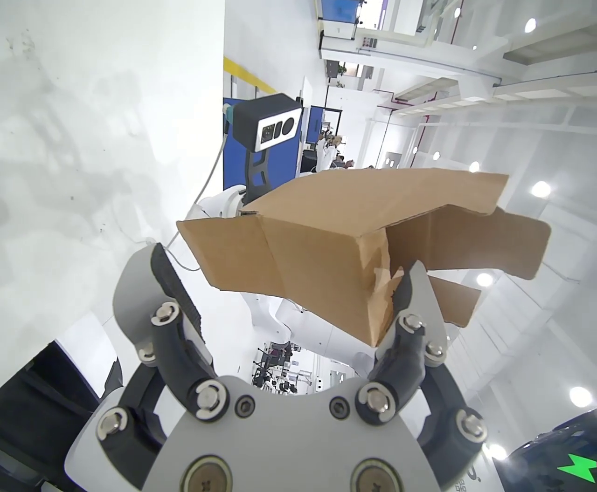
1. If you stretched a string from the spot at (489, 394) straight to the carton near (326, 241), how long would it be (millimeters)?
6145
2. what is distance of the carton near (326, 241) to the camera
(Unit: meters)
0.115
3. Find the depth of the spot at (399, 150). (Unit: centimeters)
707.9
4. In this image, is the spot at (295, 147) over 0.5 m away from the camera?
Yep
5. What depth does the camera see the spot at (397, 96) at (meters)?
6.649
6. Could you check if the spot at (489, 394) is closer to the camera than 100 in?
Nope
